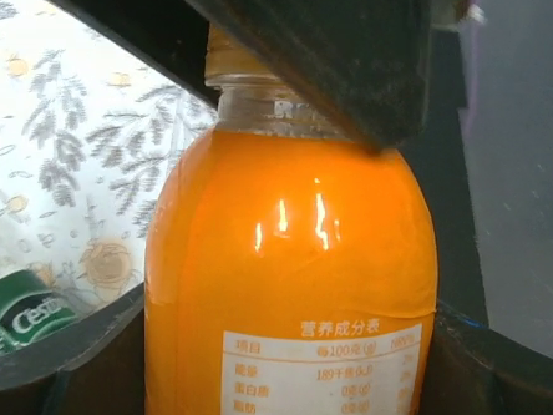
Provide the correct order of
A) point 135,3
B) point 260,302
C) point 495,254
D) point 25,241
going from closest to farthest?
point 260,302 → point 135,3 → point 25,241 → point 495,254

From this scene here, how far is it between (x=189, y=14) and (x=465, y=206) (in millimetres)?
272

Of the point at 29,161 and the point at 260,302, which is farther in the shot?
the point at 29,161

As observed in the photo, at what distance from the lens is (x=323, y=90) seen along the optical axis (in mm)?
69

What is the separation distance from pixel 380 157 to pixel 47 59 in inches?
11.41

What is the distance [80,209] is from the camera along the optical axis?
292 mm

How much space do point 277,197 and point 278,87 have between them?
0.068 feet

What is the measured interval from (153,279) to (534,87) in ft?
1.21

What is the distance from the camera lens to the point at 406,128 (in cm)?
8.3

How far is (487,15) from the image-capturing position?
1.243ft

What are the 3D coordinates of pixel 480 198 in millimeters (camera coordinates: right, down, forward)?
(142, -6, 336)

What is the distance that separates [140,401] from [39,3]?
1.015 ft

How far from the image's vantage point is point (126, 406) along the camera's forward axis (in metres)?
0.09

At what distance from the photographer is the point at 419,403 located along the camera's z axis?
0.10m

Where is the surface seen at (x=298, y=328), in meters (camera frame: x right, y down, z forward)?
(0.004, 0.020, 0.078)

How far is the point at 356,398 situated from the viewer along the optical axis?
0.275ft

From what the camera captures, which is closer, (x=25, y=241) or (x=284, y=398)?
(x=284, y=398)

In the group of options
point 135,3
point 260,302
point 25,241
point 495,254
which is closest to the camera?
point 260,302

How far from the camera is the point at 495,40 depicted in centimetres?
37.4

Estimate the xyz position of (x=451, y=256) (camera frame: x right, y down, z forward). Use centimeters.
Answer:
(11.7, 3.2, 32.1)

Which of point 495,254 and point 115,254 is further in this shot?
point 495,254

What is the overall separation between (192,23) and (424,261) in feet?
0.23

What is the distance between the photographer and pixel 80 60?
1.039ft
